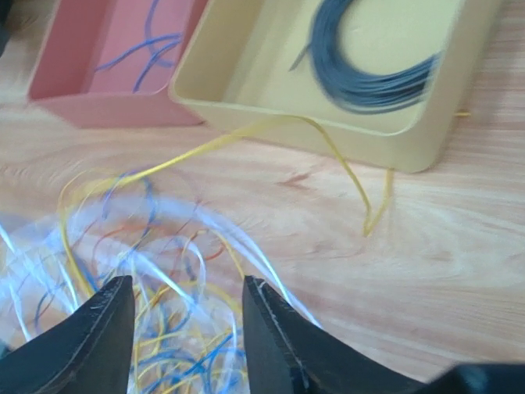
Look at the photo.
Operator: Moving forward 10 in along where it's aimed, does the hand stay short of the black coil?
Robot: No
Operator: Should the jaws be shifted right to match up with the black coil?
Robot: Yes
